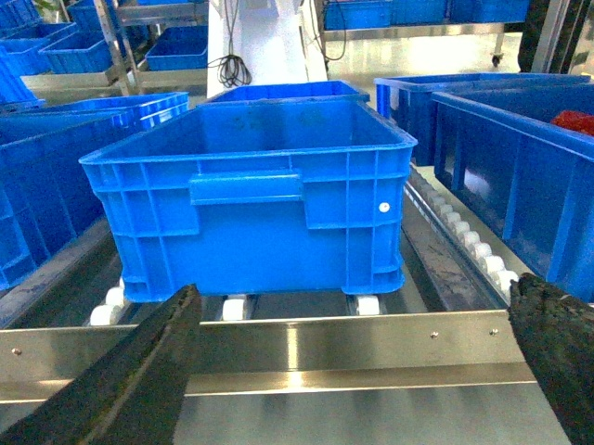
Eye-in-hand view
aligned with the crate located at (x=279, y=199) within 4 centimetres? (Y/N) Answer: N
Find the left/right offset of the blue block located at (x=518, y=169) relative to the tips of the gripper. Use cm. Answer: 25.0 centimetres to the right, roughly.
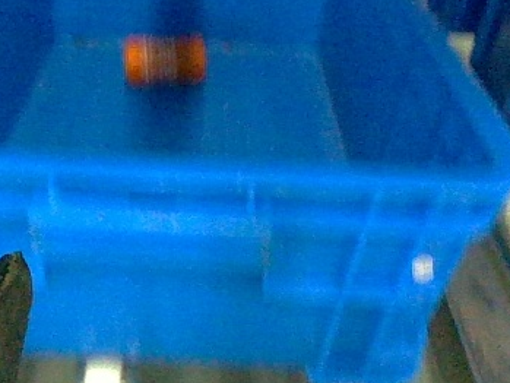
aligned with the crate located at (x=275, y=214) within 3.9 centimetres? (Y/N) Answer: N
